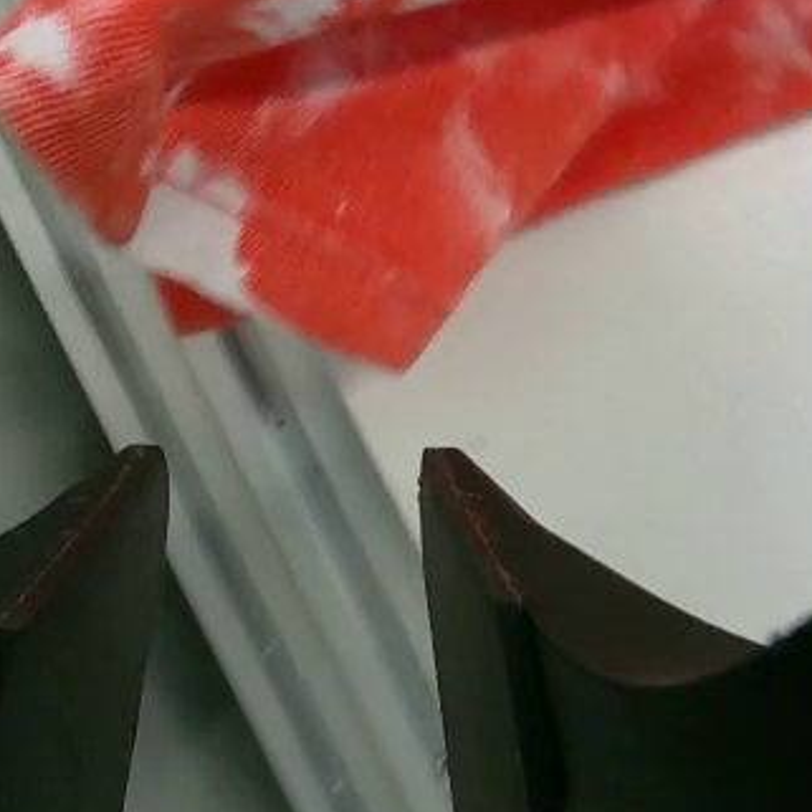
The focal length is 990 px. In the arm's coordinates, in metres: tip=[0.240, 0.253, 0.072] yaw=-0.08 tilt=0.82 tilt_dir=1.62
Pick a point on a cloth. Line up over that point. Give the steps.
Cloth: at (375, 3)
Going straight down, the gripper lands at: (350, 413)
Gap right in the picture ~ 0.015 m
Gap up in the picture ~ 0.064 m
Picture right, in the arm's axes = (cos(yaw), sin(yaw)) = (cos(-0.08), sin(-0.08)) = (0.997, -0.080)
Picture up, in the arm's axes = (-sin(yaw), cos(yaw)) = (0.080, 0.997)
Move = gap right * picture right + gap up * picture up = 0.015 * (0.997, -0.080) + 0.064 * (0.080, 0.997) = (0.020, 0.063) m
New position = tip + move = (0.240, 0.253) + (0.020, 0.063) = (0.260, 0.316) m
Length of the move = sqrt(0.020**2 + 0.063**2) = 0.066 m
Lined up to begin with (within 0.02 m)? 0.066 >= 0.02, so no
